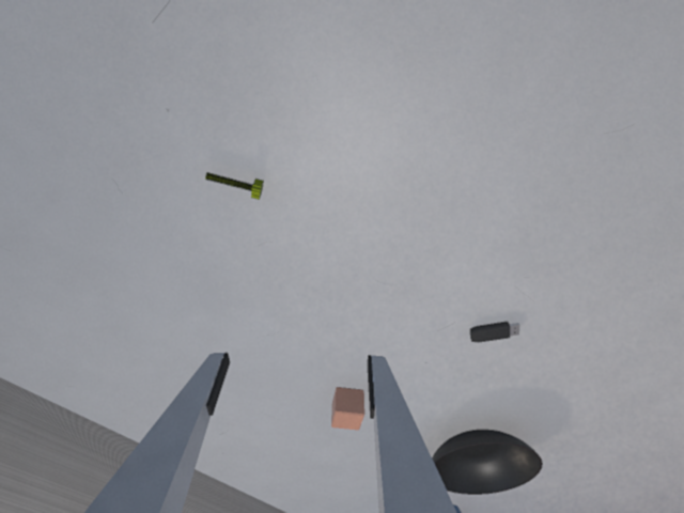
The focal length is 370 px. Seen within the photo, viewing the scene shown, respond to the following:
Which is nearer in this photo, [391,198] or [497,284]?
[391,198]

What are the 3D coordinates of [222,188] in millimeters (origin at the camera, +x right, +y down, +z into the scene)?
(-87, -50, 269)

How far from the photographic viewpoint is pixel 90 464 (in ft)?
2.033

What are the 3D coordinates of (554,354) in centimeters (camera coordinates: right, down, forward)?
(21.4, 9.9, 36.9)

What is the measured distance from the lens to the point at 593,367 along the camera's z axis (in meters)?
0.380

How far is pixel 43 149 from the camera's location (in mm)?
254

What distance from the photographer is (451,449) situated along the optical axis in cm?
41.8

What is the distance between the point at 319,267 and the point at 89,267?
0.198 meters

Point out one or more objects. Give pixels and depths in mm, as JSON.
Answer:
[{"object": "bolt", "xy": [238, 184], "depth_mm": 256}, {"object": "plug", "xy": [494, 331], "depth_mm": 340}, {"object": "bowl", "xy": [485, 462], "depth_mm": 488}, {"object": "block", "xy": [347, 408], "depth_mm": 387}]

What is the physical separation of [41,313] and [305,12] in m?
0.358

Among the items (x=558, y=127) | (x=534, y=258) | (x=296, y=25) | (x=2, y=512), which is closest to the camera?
(x=296, y=25)

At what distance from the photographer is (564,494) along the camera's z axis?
0.557 m

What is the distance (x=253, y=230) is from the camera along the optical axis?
28.9 centimetres

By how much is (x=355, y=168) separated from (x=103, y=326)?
0.961ft

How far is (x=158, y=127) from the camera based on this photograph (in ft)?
0.799

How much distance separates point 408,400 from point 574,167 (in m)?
0.294

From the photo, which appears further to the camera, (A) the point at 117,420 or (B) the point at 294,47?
(A) the point at 117,420

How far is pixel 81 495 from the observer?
1.935ft
